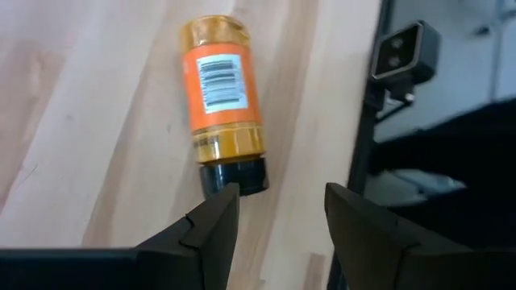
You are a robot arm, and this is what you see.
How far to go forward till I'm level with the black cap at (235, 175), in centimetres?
4.3 centimetres.
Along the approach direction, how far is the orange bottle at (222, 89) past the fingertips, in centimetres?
6.1 centimetres.
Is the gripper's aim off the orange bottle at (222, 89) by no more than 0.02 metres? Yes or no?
No.
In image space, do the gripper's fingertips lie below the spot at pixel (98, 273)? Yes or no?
No.
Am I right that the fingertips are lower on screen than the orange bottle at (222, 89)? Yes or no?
Yes.
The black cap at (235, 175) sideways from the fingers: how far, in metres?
Left by 0.025 metres.
